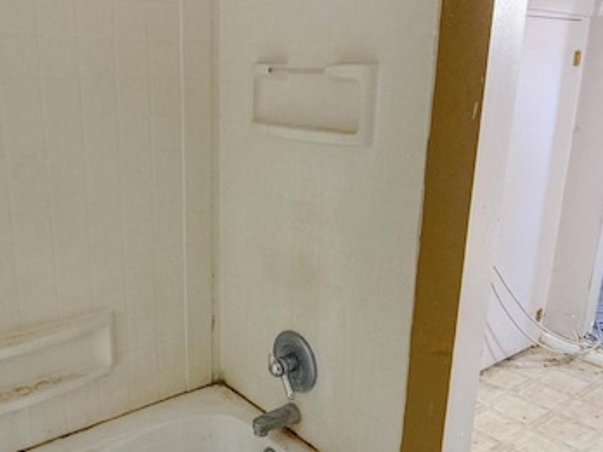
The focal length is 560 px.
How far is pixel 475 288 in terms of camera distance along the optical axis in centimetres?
115

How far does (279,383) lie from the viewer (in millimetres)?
1589

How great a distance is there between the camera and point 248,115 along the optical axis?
1517 mm

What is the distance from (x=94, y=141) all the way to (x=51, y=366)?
610 millimetres

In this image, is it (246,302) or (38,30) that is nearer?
(38,30)

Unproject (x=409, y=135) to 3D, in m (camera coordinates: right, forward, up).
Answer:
(0.20, 1.15, 0.17)

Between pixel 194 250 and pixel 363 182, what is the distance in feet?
2.07

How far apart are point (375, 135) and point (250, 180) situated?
1.49ft

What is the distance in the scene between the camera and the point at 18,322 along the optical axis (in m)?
1.32

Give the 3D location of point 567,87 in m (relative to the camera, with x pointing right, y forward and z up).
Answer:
(1.28, 3.07, 0.68)

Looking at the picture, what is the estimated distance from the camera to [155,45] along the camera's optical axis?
4.73 feet

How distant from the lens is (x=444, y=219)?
3.70 feet

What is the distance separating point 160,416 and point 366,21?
1191mm

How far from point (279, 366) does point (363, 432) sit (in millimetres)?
261

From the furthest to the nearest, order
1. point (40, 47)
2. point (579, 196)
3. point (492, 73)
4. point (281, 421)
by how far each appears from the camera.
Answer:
point (579, 196), point (281, 421), point (40, 47), point (492, 73)

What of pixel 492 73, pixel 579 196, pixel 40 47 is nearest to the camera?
pixel 492 73

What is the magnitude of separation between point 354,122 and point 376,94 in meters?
0.08

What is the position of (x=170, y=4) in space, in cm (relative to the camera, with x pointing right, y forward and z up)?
(-35, 146, 58)

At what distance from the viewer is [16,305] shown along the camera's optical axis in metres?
1.31

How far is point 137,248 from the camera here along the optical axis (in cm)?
152

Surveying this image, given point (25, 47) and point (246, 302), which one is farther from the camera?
point (246, 302)

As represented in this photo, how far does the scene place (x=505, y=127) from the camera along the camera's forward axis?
1104 mm

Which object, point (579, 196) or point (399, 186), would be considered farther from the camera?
point (579, 196)
